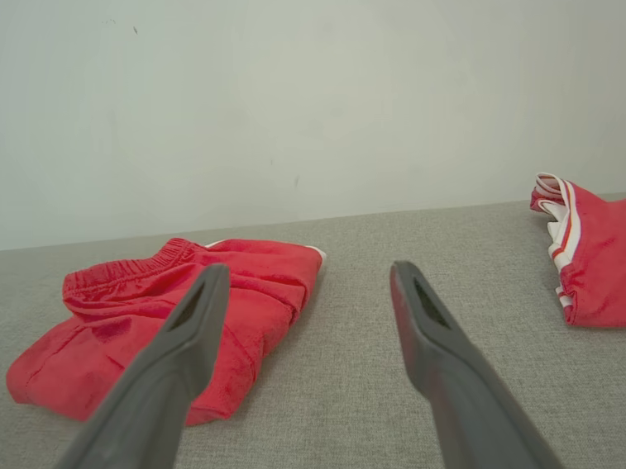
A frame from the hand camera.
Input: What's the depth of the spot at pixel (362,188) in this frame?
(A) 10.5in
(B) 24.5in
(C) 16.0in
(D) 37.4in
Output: B
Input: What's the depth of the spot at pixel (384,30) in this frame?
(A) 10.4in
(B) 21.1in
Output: B
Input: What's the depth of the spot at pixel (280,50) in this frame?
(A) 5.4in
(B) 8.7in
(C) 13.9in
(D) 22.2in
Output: D
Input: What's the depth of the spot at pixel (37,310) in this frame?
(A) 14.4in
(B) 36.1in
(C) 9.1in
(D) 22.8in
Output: A
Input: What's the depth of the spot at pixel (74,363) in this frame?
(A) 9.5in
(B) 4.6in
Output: A
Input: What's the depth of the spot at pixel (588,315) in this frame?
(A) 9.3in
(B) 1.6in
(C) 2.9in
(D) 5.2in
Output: A
